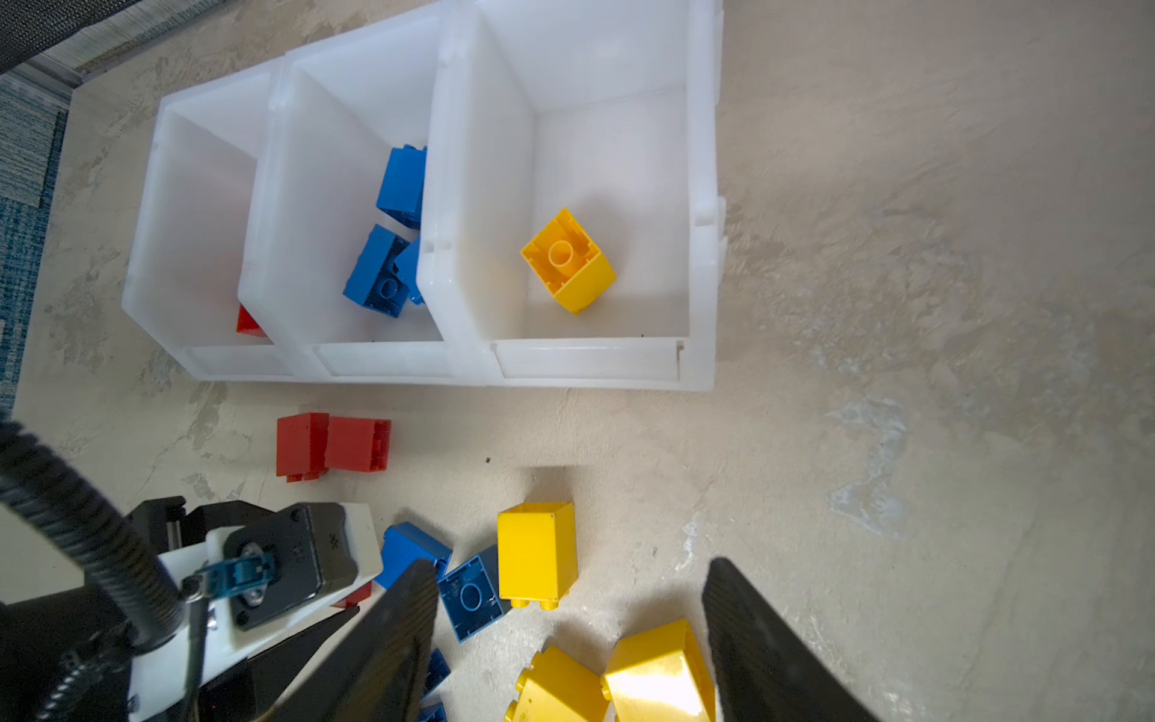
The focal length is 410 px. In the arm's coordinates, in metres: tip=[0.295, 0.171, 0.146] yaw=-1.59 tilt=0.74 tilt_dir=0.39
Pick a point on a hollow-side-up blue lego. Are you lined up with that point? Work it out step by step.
Hollow-side-up blue lego: pixel (475, 607)
Going straight down, the gripper lands at: (651, 506)
Offset right in the picture ≈ -0.093 m
Offset up in the picture ≈ -0.051 m
Picture right, in the arm's axes = (cos(yaw), sin(yaw)) = (cos(-1.59), sin(-1.59)) = (-0.019, -1.000)
Picture up, in the arm's axes = (-sin(yaw), cos(yaw)) = (1.000, -0.019)
Move = offset right × picture right + offset up × picture up = -0.093 × (-0.019, -1.000) + (-0.051) × (1.000, -0.019) = (-0.049, 0.094) m
New position = tip + move = (0.295, 0.171) + (-0.049, 0.094) = (0.246, 0.265) m
Length of the move = √((-0.049)² + 0.094²) = 0.106 m
Lined up (within 0.02 m)? 0.106 ≥ 0.02, so no
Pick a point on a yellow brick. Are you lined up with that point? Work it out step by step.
Yellow brick: pixel (656, 680)
Going straight down, the gripper lands at: (651, 506)
Offset right in the picture ≈ 0.003 m
Offset up in the picture ≈ -0.065 m
Picture right, in the arm's axes = (cos(yaw), sin(yaw)) = (cos(-1.59), sin(-1.59)) = (-0.019, -1.000)
Picture up, in the arm's axes = (-sin(yaw), cos(yaw)) = (1.000, -0.019)
Move = offset right × picture right + offset up × picture up = 0.003 × (-0.019, -1.000) + (-0.065) × (1.000, -0.019) = (-0.065, -0.002) m
New position = tip + move = (0.295, 0.171) + (-0.065, -0.002) = (0.230, 0.169) m
Length of the move = √((-0.065)² + (-0.002)²) = 0.065 m
Lined up (within 0.02 m)? 0.065 ≥ 0.02, so no
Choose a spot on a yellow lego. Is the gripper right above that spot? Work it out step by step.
Yellow lego: pixel (563, 257)
Going straight down, the gripper lands at: (651, 506)
Offset right in the picture ≈ -0.034 m
Offset up in the picture ≈ 0.120 m
Picture right, in the arm's axes = (cos(yaw), sin(yaw)) = (cos(-1.59), sin(-1.59)) = (-0.019, -1.000)
Picture up, in the arm's axes = (-sin(yaw), cos(yaw)) = (1.000, -0.019)
Move = offset right × picture right + offset up × picture up = -0.034 × (-0.019, -1.000) + 0.120 × (1.000, -0.019) = (0.121, 0.032) m
New position = tip + move = (0.295, 0.171) + (0.121, 0.032) = (0.416, 0.203) m
Length of the move = √(0.121² + 0.032²) = 0.125 m
Lined up (within 0.02 m)? 0.125 ≥ 0.02, so no
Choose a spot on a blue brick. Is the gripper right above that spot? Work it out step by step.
Blue brick: pixel (403, 184)
Going straight down, the gripper lands at: (651, 506)
Offset right in the picture ≈ -0.141 m
Offset up in the picture ≈ 0.181 m
Picture right, in the arm's axes = (cos(yaw), sin(yaw)) = (cos(-1.59), sin(-1.59)) = (-0.019, -1.000)
Picture up, in the arm's axes = (-sin(yaw), cos(yaw)) = (1.000, -0.019)
Move = offset right × picture right + offset up × picture up = -0.141 × (-0.019, -1.000) + 0.181 × (1.000, -0.019) = (0.184, 0.138) m
New position = tip + move = (0.295, 0.171) + (0.184, 0.138) = (0.479, 0.309) m
Length of the move = √(0.184² + 0.138²) = 0.230 m
Lined up (within 0.02 m)? 0.230 ≥ 0.02, so no
